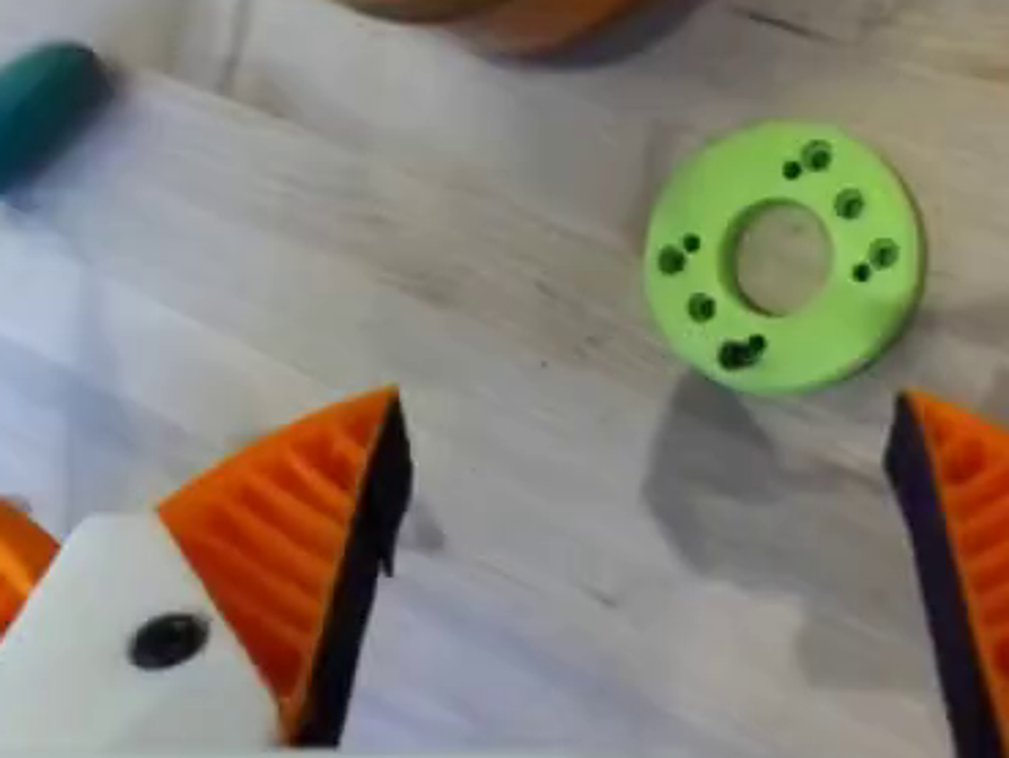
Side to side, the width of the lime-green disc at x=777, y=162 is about 9.1 cm.
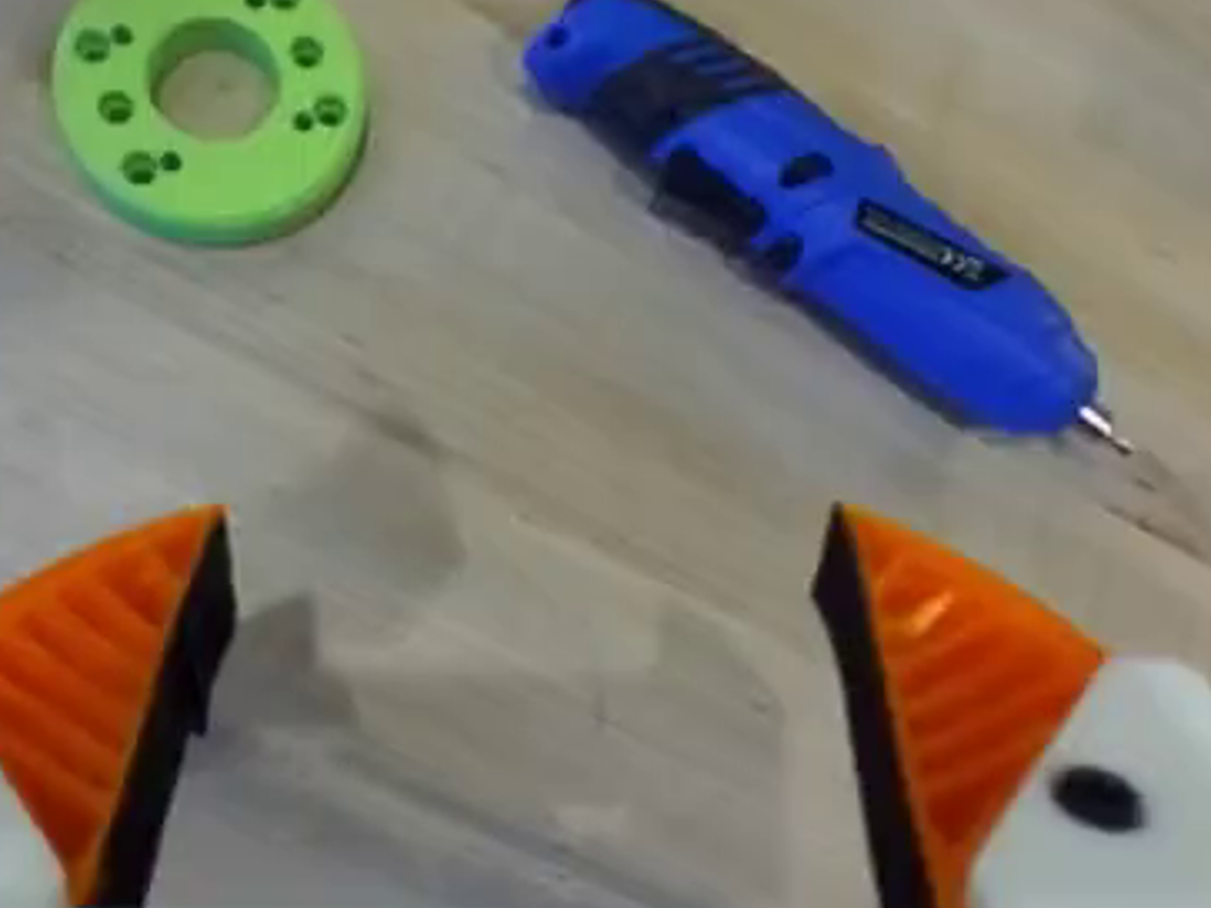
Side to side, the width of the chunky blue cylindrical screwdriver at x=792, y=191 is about 5.2 cm.
